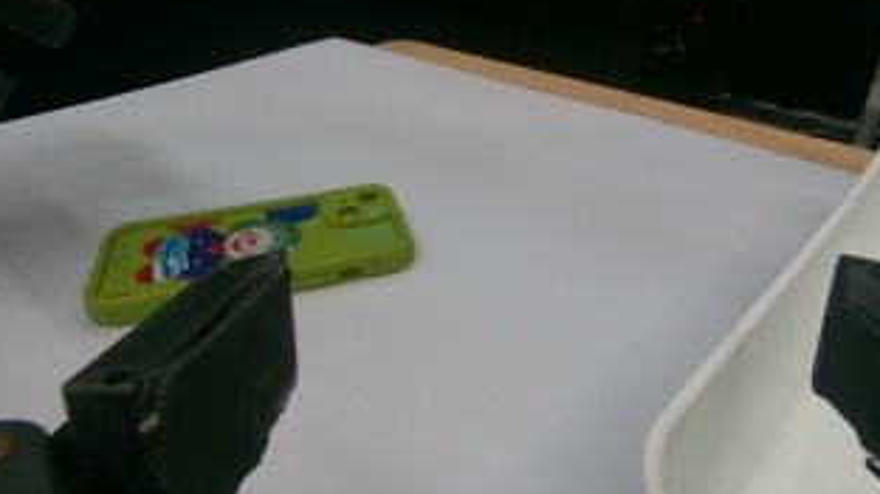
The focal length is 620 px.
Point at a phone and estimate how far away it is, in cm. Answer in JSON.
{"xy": [337, 230], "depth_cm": 32.1}
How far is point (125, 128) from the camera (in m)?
0.461
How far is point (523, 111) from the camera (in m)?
0.488
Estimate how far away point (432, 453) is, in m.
0.216
